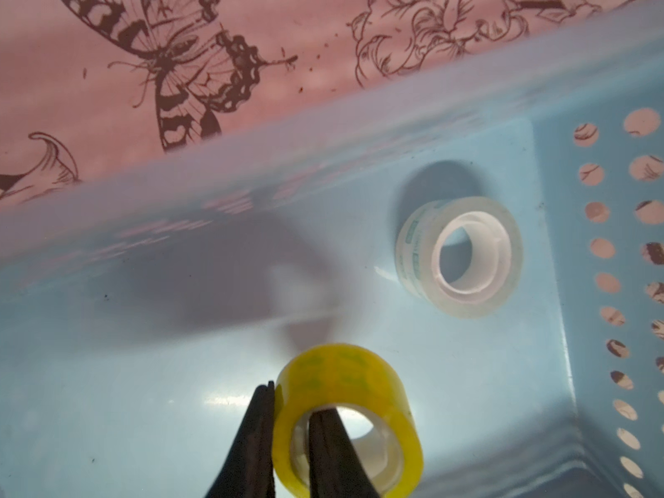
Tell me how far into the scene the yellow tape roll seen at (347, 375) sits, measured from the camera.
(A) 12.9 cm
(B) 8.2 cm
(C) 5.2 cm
(B)
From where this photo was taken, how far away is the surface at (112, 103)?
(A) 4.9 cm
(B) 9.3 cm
(B)
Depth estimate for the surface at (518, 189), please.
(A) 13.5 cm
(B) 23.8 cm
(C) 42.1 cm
(A)
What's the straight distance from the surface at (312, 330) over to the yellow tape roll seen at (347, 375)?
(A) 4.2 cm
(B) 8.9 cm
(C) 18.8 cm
(A)
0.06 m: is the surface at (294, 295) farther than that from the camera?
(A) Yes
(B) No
(A)
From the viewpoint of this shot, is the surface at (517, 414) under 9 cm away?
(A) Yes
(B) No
(B)
